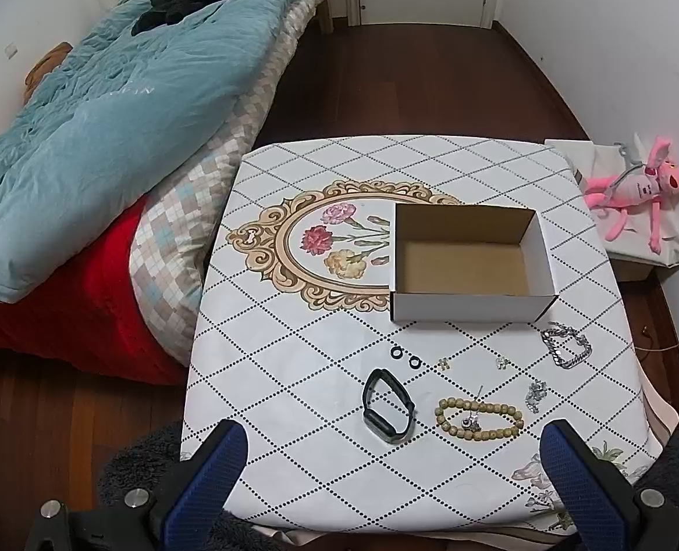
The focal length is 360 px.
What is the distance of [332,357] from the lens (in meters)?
0.393

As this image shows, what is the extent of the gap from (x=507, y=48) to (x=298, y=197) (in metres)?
1.981

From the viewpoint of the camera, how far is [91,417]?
0.843m

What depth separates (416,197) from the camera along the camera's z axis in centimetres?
49.7

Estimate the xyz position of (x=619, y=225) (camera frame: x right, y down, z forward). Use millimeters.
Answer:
(717, -157, 716)

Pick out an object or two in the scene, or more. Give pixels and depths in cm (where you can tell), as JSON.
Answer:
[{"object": "pink plush toy", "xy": [642, 191], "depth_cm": 67.3}, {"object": "blue quilt", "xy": [98, 127]}, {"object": "silver chain bracelet", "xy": [566, 346]}, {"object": "empty white cardboard box", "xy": [470, 267], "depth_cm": 42.7}, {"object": "silver charm", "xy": [534, 394], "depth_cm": 33.5}, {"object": "black band", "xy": [387, 415]}]

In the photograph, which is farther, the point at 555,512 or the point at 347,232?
the point at 347,232

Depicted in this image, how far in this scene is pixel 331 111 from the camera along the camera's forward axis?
4.481ft

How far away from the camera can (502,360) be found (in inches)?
14.24

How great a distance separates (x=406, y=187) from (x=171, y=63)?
20.05 inches

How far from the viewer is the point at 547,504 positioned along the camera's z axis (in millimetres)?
270

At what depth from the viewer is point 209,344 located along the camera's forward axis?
421 mm

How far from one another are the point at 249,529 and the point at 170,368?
1.207ft

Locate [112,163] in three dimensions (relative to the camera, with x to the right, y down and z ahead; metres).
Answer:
(-0.343, -0.174, 0.436)

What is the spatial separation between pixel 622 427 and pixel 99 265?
2.435ft

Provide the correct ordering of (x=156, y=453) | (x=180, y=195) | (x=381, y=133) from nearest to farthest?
1. (x=156, y=453)
2. (x=180, y=195)
3. (x=381, y=133)

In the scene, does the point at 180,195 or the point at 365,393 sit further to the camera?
the point at 180,195

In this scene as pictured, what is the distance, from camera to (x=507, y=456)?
30.8 cm
